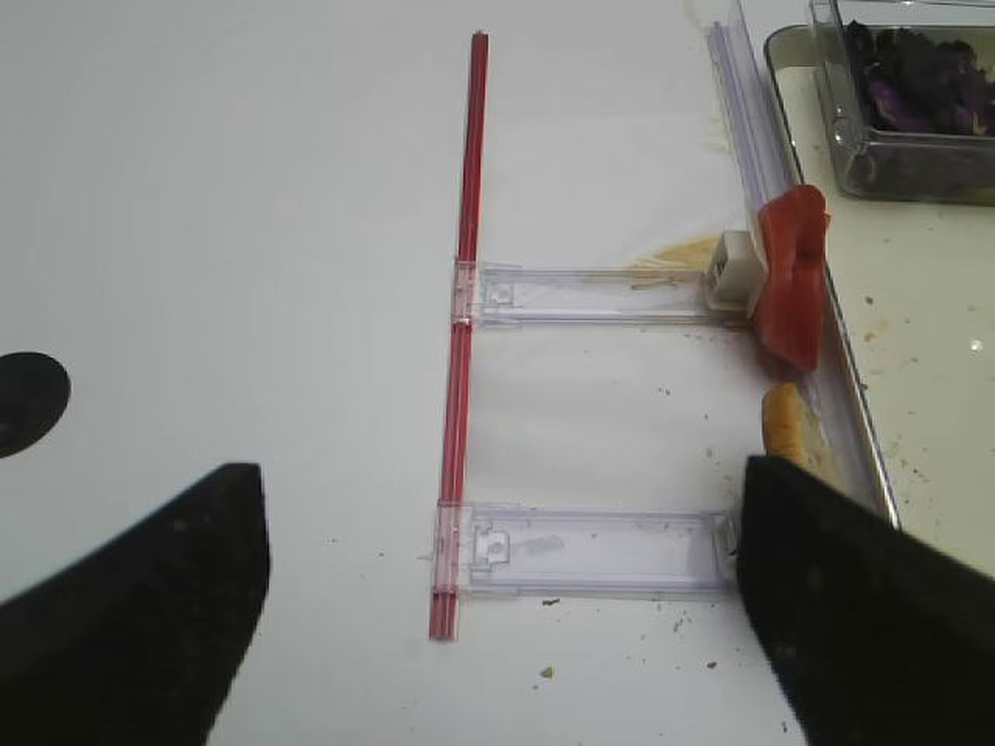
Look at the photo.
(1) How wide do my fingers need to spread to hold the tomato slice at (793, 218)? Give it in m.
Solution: 0.026 m
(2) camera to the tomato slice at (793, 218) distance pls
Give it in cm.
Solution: 36.1 cm
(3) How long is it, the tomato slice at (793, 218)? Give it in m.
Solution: 0.086 m
